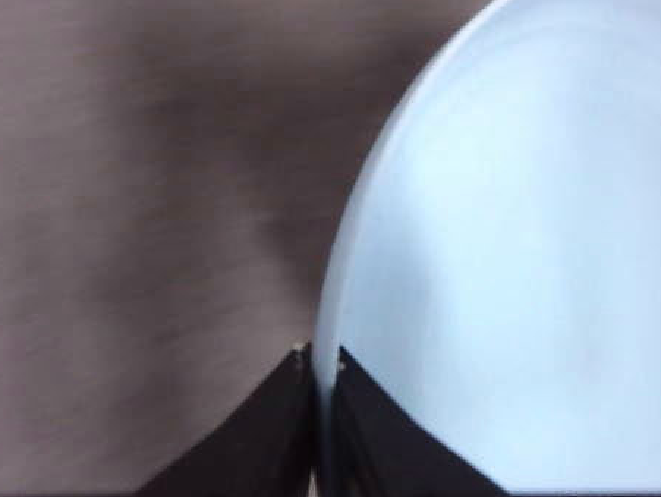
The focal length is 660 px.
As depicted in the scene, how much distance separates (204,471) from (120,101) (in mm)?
253

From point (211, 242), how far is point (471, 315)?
152 mm

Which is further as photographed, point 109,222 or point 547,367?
point 109,222

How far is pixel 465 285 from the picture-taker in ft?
0.567

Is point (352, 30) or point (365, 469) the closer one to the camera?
point (365, 469)

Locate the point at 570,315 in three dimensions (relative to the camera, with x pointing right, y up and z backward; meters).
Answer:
(0.068, -0.019, -0.190)

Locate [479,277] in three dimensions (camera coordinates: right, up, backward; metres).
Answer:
(0.039, -0.008, -0.175)

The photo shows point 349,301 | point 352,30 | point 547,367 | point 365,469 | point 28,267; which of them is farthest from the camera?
point 352,30

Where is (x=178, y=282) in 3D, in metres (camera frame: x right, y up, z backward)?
(-0.067, -0.015, -0.290)

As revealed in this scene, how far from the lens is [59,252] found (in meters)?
0.288

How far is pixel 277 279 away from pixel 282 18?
0.128 meters

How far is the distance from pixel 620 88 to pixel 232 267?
0.170m

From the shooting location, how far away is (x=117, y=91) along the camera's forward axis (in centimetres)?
30.6

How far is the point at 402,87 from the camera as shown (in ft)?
1.029

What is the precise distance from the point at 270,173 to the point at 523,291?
0.496 feet

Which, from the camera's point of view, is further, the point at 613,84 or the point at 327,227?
the point at 327,227

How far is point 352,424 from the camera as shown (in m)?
0.098

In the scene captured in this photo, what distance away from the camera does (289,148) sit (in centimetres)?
30.5

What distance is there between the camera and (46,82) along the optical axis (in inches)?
11.97

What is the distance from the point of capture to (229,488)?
0.263 feet

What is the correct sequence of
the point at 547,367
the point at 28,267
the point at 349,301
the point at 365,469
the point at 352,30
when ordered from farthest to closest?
1. the point at 352,30
2. the point at 28,267
3. the point at 547,367
4. the point at 349,301
5. the point at 365,469

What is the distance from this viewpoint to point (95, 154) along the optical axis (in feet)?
0.980

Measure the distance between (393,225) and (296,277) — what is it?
13.7cm
